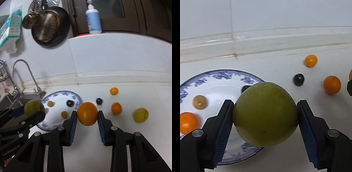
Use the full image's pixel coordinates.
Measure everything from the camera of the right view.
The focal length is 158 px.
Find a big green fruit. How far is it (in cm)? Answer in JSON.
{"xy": [265, 113], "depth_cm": 9.3}
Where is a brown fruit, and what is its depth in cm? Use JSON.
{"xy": [200, 101], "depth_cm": 26.5}
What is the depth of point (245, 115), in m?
0.096
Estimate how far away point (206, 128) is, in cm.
8.2
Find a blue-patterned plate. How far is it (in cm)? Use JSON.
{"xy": [226, 77], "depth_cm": 34.1}
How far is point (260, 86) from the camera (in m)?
0.109
